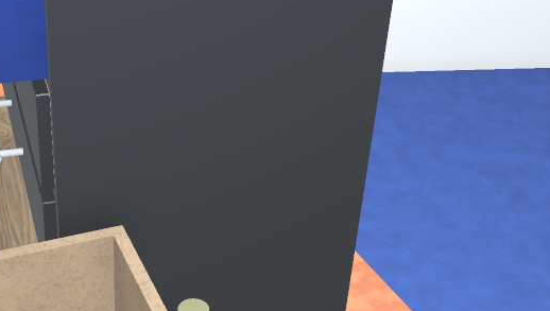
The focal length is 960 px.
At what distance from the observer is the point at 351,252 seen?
1.040 metres

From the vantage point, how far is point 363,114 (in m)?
0.942

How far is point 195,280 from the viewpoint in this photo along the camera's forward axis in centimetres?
98.6

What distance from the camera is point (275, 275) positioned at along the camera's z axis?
102.0cm

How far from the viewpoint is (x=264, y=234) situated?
983 millimetres

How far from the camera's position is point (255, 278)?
101.3cm

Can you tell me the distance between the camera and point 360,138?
3.141ft

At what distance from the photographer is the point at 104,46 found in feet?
2.642

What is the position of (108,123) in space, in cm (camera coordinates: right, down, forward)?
(-14.8, -2.8, 84.8)

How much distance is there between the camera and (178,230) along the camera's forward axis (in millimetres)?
943
